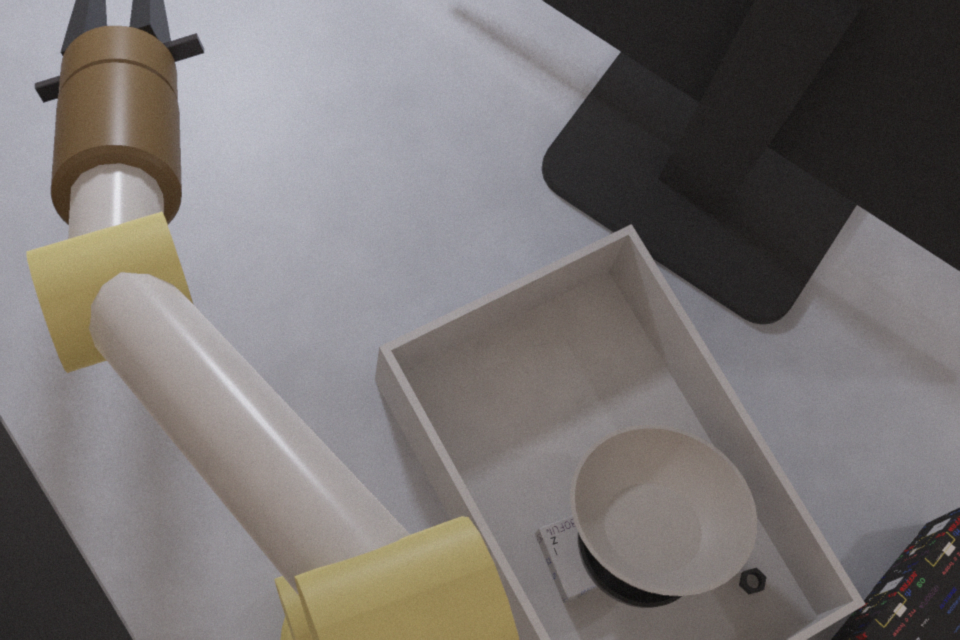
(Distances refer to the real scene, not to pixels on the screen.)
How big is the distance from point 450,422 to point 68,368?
14.85 inches

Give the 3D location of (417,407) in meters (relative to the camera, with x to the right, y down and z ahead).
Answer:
(-0.041, 0.058, 0.930)

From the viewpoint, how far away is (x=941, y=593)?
0.93 m

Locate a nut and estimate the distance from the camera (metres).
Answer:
[759,577], 0.986 metres

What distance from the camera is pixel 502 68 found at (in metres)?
1.11

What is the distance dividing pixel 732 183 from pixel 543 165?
14.5cm

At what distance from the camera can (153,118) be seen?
745 millimetres

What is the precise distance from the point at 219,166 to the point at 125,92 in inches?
11.99

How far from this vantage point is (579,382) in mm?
1024

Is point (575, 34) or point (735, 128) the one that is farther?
point (575, 34)

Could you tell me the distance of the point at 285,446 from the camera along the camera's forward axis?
1.854 ft

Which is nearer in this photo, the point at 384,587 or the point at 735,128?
the point at 384,587

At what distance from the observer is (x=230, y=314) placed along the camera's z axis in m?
1.01

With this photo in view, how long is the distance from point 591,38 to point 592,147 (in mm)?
102

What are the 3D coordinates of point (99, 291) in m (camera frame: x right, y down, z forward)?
(-0.178, -0.013, 0.658)

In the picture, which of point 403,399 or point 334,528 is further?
point 403,399

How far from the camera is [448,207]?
3.485 ft

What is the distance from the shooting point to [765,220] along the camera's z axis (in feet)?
3.53
